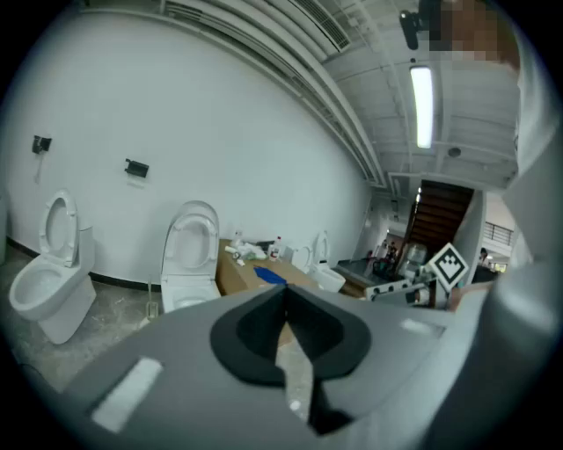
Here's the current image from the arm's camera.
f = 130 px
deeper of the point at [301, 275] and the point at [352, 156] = point at [352, 156]
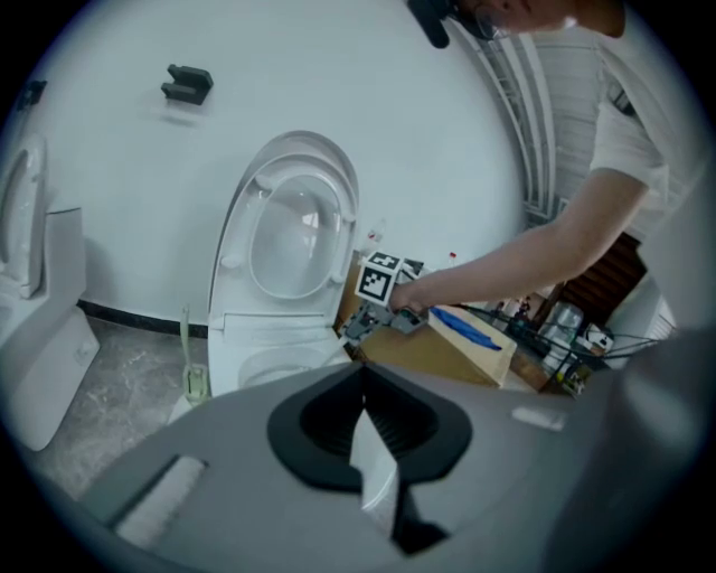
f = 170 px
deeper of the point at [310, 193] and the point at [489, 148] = point at [489, 148]
